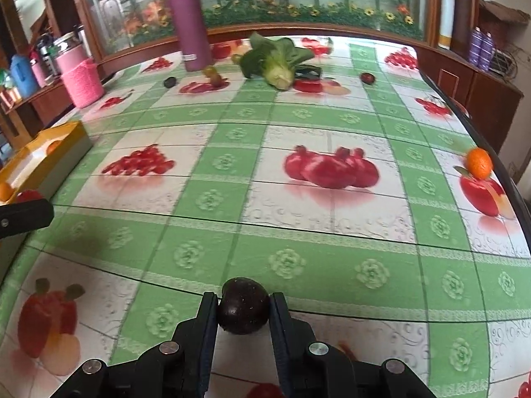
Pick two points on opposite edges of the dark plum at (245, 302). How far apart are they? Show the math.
True span ≈ 2.7 cm
Endpoints: (237, 334), (251, 279)
Span in pixels = √((251 − 237)² + (334 − 279)²) = 57 px
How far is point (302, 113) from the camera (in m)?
0.28
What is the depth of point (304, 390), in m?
0.06
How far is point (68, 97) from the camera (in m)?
1.11
